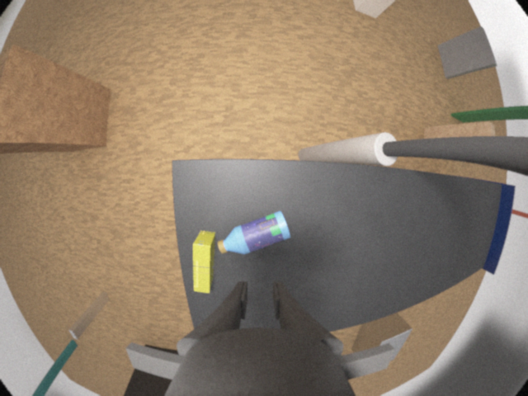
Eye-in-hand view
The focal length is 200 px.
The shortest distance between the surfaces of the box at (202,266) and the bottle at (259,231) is 1.0 cm.
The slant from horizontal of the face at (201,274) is 0 deg.
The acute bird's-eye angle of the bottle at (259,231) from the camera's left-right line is 20 deg.
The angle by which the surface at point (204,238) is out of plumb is 0 deg.
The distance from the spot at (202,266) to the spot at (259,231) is 14.3 cm.
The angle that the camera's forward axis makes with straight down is 12 deg.
